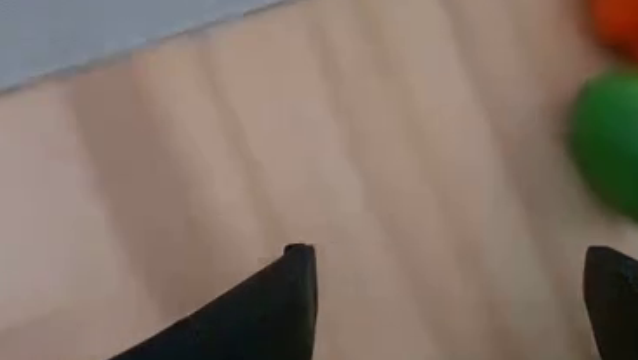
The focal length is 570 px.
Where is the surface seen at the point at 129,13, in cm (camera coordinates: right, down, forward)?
(-6.7, -6.0, 21.4)

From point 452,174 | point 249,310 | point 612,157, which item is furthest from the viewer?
point 452,174

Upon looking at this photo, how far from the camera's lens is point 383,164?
21.3cm

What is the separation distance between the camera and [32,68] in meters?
0.21

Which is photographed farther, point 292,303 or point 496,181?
point 496,181

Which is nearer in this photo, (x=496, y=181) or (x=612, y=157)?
(x=612, y=157)

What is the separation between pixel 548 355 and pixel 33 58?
0.21 meters

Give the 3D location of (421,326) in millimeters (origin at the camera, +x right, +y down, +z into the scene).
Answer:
(38, 54, 206)

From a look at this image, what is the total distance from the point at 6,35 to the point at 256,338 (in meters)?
0.18

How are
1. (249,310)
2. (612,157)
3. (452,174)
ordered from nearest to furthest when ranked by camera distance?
(249,310), (612,157), (452,174)

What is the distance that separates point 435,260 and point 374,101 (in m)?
0.06

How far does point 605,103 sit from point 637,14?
36 mm

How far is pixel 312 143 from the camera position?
8.35 inches

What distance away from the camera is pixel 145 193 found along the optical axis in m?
0.21

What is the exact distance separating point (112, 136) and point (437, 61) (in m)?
0.12

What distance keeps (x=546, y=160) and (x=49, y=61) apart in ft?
0.61

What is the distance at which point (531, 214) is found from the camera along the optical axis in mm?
214

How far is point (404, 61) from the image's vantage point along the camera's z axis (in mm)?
219

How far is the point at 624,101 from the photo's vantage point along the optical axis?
18.7 centimetres

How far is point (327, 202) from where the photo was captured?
0.687ft

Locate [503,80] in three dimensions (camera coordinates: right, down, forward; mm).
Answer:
(75, -40, 220)

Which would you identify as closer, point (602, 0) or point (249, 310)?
point (249, 310)

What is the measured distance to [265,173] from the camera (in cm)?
20.9
